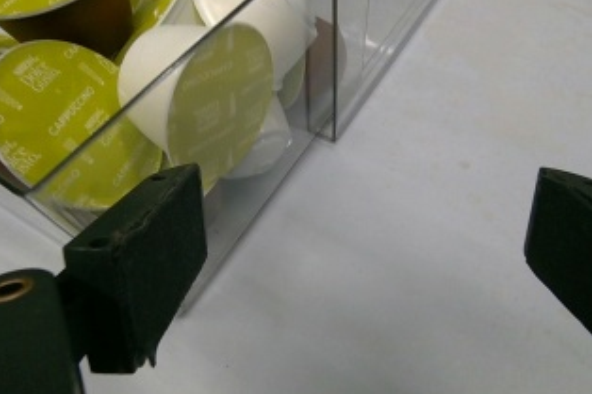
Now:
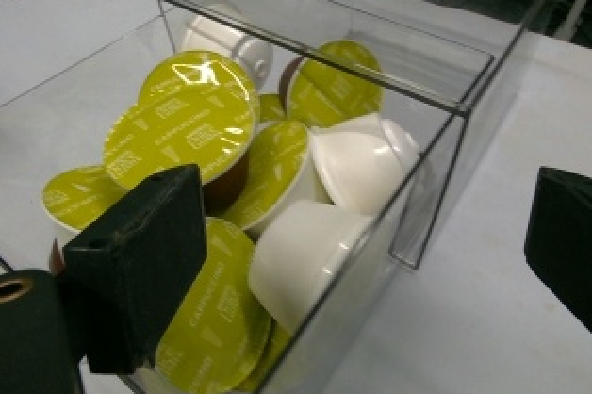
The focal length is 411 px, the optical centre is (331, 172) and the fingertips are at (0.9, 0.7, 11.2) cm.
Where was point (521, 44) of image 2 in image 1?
out of view
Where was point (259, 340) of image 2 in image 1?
[144, 171]
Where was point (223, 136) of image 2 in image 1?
out of view
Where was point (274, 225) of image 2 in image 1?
[133, 46]
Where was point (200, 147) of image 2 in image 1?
out of view
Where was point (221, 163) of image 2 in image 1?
out of view
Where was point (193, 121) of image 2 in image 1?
out of view
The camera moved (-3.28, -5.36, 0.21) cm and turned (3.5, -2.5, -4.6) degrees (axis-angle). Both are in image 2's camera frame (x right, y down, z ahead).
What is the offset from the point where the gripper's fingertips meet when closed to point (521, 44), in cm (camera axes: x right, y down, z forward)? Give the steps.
Match in image 1: out of view, so can't triangulate
Depth by eye ≈ 18.4 cm
Right of the camera = (x − centre x) × depth / focal length = (521 − 331) × 18.4 / 411 = 8.5 cm
Down from the camera = (y − centre y) × depth / focal length = (44 − 172) × 18.4 / 411 = -5.7 cm
Offset = (right, down, depth) − fingertips = (8.5, -5.7, 18.4) − (0.9, 0.7, 11.2) = (7.6, -6.4, 7.2) cm
Would the fingertips close on that exact spot? no
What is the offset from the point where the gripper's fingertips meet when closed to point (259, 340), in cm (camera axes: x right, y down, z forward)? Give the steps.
Match in image 1: (144, 171)
Lens distortion: small
Corrected for the turn = (144, 171) rotated by (-3.5, 2.5, 4.6) degrees = (165, 182)
Shift in y = 182 − 340 = -158 px
Pixels from centre = 182 − 172 = 10 px
Depth = (focal length × move down − pixels from centre × move ahead) / shift = (411 × (-5.36) − 10 × 0.21) / (-158) = (-2202.96 − 2.1) / (-158) = -2205.06 / (-158) = 14.0 cm
Right of the camera = (x − centre x) × depth / focal length = (259 − 331) × 14.0 / 411 = -2.5 cm
Down from the camera = (y − centre y) × depth / focal length = (340 − 172) × 14.0 / 411 = 5.7 cm
Offset = (right, down, depth) − fingertips = (-2.5, 5.7, 14.0) − (0.9, 0.7, 11.2) = (-3.4, 5.0, 2.8) cm
Would the fingertips close on that exact spot? no
